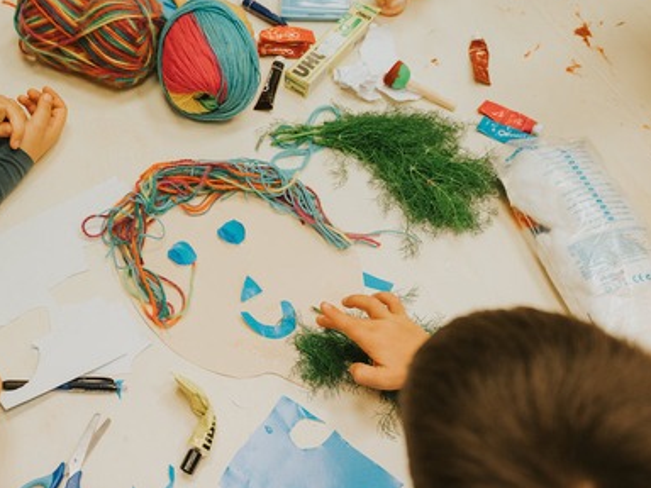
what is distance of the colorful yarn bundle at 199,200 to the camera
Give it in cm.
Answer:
92.5cm
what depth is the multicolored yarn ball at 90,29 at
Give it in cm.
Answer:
96.1cm
